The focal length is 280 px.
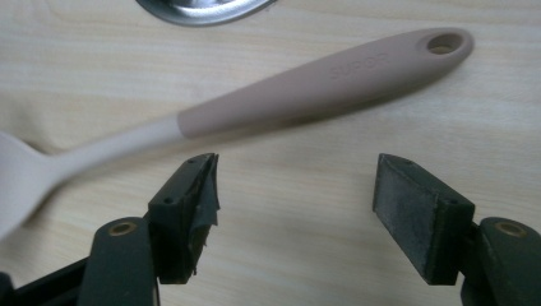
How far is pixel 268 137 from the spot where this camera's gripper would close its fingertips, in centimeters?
3.6

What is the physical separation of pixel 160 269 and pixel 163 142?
95mm

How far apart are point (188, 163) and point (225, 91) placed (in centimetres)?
7.1

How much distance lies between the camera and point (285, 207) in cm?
13.8

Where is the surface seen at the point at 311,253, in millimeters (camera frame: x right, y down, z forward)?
(20, 48, 133)

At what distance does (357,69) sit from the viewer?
4.68 inches

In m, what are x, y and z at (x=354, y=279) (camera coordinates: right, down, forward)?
(0.038, 0.058, 0.126)

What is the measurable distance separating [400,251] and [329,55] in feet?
0.31

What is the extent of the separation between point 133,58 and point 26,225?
13.6cm

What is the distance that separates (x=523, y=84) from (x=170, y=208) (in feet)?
0.47

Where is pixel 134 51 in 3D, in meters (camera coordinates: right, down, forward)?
(-0.085, -0.063, 0.173)

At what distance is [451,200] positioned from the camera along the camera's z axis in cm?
6.5

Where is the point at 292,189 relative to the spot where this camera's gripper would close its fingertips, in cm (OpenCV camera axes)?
(0.2, 1.2, 2.6)

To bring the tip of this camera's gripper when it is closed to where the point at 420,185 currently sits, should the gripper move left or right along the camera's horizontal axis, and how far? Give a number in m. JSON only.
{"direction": "right", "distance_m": 0.031}

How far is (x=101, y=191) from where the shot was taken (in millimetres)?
171

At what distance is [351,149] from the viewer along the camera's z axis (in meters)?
0.13

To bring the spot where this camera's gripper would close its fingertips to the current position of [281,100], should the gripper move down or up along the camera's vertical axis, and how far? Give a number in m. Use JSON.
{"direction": "up", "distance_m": 0.031}

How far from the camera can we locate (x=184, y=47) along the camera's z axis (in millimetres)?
163

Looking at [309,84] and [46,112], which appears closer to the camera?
[309,84]

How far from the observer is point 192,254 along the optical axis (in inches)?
2.89

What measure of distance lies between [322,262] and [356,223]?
25 mm

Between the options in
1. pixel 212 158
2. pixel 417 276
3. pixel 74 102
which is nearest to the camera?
pixel 212 158

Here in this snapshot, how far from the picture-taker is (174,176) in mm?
84

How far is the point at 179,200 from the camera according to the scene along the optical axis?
0.227ft

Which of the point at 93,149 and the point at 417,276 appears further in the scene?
the point at 93,149

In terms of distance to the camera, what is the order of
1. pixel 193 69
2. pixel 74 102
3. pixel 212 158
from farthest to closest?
pixel 74 102
pixel 193 69
pixel 212 158

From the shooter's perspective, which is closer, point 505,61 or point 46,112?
point 505,61
